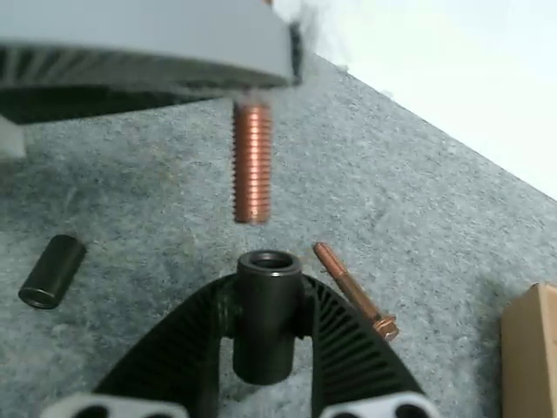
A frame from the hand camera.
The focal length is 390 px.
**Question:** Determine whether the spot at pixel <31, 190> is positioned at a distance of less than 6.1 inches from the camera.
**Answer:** No

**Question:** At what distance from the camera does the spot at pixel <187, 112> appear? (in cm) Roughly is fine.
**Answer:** Close to 33 centimetres.

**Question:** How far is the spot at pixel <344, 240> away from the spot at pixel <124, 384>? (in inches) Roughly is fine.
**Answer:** Roughly 8 inches.

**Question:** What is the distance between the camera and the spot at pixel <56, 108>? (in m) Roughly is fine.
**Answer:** Looks like 0.09 metres.

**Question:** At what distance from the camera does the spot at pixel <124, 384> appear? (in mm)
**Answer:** The depth is 77 millimetres.

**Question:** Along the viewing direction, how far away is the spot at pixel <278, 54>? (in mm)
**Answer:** The camera is 78 millimetres from the spot at pixel <278, 54>.

